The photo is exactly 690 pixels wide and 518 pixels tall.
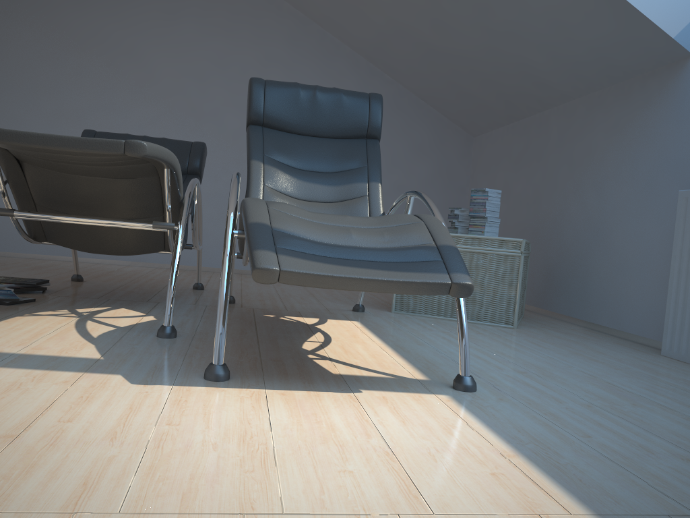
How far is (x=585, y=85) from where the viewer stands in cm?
385

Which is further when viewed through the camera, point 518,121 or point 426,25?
point 518,121

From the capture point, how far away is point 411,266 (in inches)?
68.3

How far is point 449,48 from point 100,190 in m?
2.95

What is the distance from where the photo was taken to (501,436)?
1.44 meters

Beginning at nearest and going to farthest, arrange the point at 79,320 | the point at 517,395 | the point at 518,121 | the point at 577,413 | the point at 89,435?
the point at 89,435
the point at 577,413
the point at 517,395
the point at 79,320
the point at 518,121

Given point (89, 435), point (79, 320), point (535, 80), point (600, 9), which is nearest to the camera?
point (89, 435)

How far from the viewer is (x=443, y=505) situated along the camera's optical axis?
103 cm

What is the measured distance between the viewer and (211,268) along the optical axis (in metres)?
5.50

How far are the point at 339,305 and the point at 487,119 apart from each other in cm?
247

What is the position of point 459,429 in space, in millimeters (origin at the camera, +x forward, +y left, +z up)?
(1461, -279, -416)

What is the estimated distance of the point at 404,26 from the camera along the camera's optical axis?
180 inches

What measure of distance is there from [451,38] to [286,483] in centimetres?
391

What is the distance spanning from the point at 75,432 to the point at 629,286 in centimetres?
304

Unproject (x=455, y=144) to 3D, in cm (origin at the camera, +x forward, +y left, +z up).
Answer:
(583, -107, 111)

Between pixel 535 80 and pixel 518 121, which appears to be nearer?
pixel 535 80

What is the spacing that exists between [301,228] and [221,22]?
4.19 m

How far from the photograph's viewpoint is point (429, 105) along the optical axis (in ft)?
18.9

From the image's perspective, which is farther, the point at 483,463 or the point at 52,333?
the point at 52,333

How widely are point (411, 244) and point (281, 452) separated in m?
0.88

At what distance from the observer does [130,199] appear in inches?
102

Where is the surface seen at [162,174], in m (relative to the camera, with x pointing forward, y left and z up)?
(2.45, 0.75, 0.35)

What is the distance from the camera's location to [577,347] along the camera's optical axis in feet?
9.61
